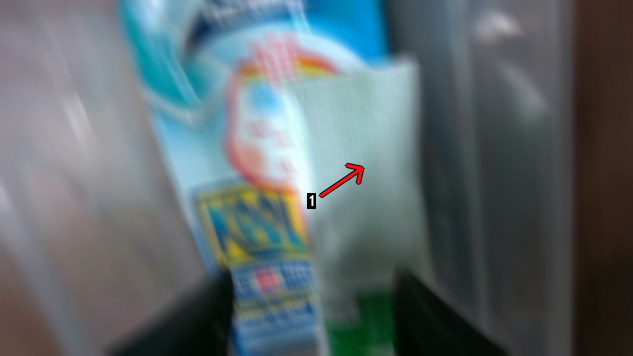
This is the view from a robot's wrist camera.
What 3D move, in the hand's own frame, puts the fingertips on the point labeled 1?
right: 1.8 cm, up: 2.5 cm, forward: 3.7 cm
